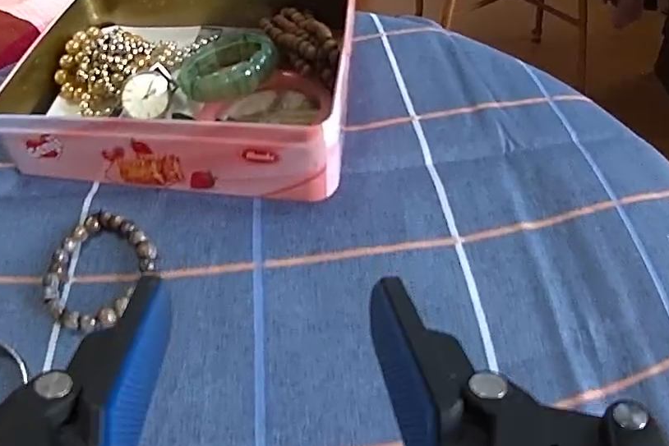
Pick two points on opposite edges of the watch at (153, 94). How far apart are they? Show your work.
Real size ≈ 3.0 cm
Opposite edges: (122, 94), (172, 94)
Apparent size = 172 − 122 = 50 px
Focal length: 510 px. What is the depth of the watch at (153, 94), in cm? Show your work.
Distance = focal length × real size ÷ apparent size = 510 × 3.0 ÷ 50 = 30.6 cm
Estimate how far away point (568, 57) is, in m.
1.358
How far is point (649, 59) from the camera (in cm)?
134.2
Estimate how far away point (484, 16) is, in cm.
156.6
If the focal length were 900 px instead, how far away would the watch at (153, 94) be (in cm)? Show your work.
Distance = focal length × real size ÷ apparent size = 900 × 3.0 ÷ 50 = 54.0 cm
